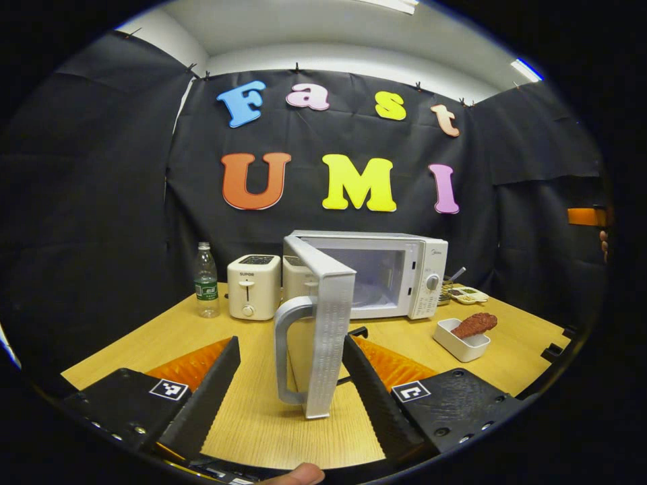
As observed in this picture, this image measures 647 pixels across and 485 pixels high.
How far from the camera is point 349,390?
0.237 m

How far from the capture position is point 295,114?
85.7 cm

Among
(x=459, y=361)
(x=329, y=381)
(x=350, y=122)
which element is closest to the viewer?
(x=329, y=381)

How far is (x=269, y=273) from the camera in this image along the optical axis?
1.634 feet

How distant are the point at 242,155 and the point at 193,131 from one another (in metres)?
0.330

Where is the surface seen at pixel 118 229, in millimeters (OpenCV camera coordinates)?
(-734, -60, 515)

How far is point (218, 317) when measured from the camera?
0.469 m

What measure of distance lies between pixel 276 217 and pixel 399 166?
633 mm

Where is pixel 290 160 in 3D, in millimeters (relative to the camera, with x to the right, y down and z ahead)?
(-136, -403, 862)

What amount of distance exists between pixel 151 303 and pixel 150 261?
0.204 m

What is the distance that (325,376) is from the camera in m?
0.131

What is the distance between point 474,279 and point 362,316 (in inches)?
35.94

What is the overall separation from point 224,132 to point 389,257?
926mm

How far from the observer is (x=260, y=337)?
40.4cm

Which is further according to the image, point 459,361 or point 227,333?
point 227,333

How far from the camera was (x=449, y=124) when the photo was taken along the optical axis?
93.6 centimetres

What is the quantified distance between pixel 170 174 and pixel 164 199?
0.144m

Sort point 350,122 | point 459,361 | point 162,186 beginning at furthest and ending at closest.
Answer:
point 350,122, point 162,186, point 459,361

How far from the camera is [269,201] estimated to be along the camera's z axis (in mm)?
851

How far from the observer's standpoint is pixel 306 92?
85.6 cm

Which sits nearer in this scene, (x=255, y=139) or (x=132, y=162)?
(x=132, y=162)

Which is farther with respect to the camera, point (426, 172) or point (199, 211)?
point (426, 172)

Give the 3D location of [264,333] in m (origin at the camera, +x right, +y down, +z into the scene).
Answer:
(-0.125, 0.229, 0.423)
